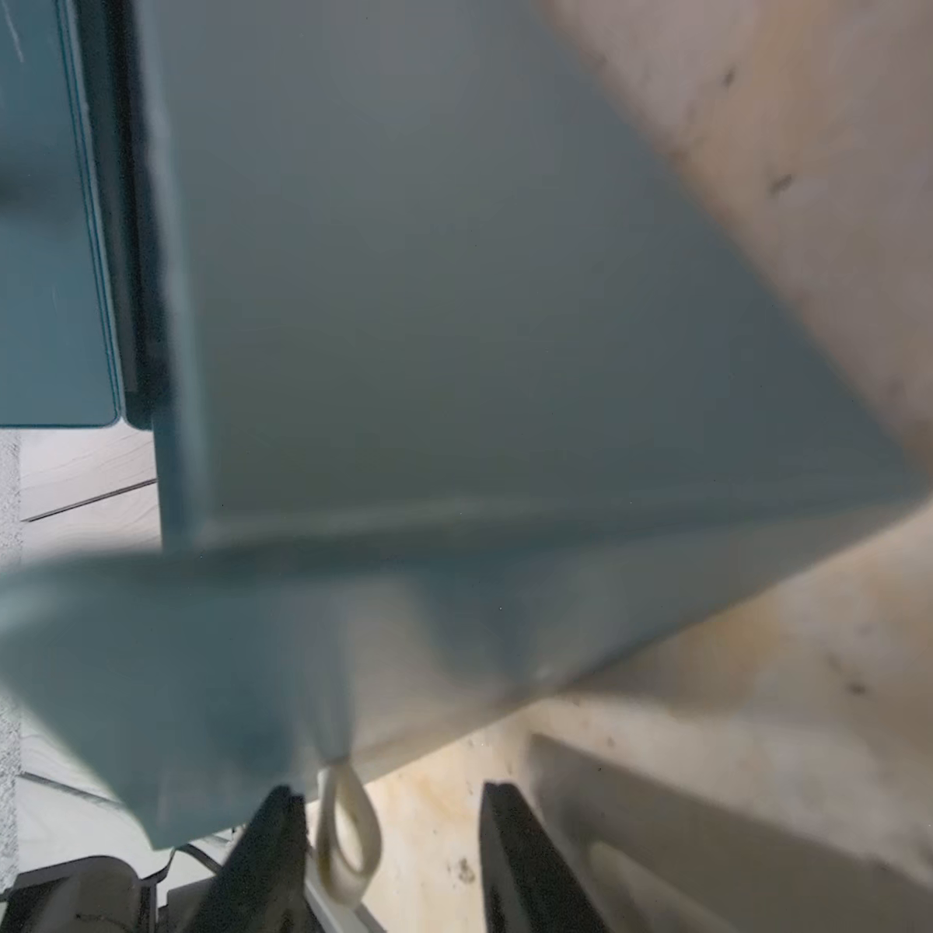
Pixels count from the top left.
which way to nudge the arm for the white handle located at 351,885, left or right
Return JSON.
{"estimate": "left"}
